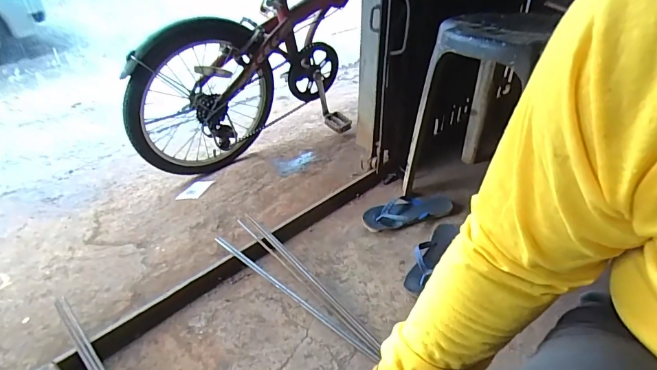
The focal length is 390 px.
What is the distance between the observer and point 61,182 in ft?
4.948

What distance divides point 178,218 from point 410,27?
753mm

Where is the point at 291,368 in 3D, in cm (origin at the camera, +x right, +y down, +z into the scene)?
(-6.0, 29.8, 63.5)

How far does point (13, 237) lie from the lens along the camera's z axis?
1.110 metres

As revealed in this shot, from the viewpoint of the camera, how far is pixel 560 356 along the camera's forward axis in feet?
0.833

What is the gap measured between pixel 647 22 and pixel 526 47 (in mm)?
577

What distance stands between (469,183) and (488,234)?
0.803 meters

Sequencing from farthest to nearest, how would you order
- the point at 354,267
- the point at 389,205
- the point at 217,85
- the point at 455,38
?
1. the point at 217,85
2. the point at 389,205
3. the point at 354,267
4. the point at 455,38

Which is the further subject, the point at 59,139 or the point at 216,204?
the point at 59,139

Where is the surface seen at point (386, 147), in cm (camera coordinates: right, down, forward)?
(16.9, -10.9, 113.7)

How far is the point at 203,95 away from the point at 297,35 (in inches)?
14.39

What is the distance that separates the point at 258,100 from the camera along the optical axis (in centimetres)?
128.5

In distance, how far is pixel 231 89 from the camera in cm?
114.0

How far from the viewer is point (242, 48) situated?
110.9cm

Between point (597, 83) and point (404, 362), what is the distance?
12.24 inches

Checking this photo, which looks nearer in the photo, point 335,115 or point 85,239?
point 85,239

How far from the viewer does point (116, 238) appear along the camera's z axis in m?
0.984

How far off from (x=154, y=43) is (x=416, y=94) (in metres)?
0.684

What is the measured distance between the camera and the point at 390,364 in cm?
39.2

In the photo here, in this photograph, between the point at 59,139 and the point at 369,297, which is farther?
the point at 59,139

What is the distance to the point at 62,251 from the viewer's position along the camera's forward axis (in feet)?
3.110

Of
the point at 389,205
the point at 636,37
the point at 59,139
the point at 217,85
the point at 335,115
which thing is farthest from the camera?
the point at 59,139

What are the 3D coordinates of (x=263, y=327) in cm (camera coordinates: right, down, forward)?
(-11.7, 25.5, 70.1)
